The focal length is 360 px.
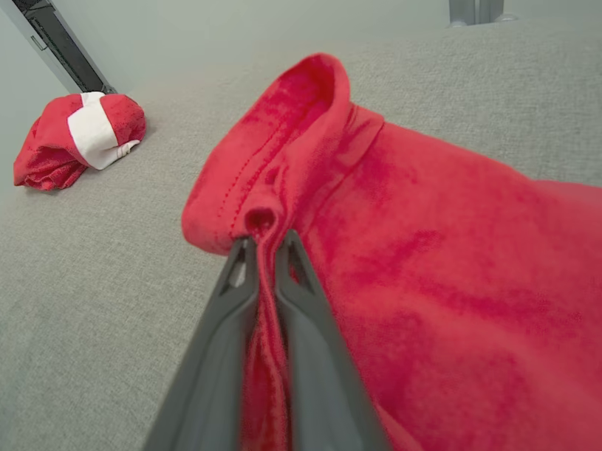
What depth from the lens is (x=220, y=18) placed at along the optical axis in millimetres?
756

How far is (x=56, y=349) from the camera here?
22.6 centimetres

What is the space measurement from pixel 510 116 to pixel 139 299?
250 mm

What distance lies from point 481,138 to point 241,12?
67.9 centimetres

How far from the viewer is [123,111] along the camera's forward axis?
0.347 meters

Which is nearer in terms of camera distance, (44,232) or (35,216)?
(44,232)

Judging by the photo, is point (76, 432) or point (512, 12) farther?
point (512, 12)

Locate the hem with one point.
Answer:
(267, 167)

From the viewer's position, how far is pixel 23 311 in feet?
0.857

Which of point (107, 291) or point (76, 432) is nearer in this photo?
point (76, 432)

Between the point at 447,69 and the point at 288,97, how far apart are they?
8.02 inches

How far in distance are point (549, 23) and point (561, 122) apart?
13.7 cm

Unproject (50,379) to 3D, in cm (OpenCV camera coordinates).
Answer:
(-15.8, 9.9, 21.4)

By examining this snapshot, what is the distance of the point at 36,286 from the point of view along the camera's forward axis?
0.272 metres

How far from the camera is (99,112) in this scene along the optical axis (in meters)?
0.343

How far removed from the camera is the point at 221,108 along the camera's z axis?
356 millimetres

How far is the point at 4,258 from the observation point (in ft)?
1.046

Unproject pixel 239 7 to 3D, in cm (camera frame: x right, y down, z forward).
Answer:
(-12.4, -44.9, 72.1)
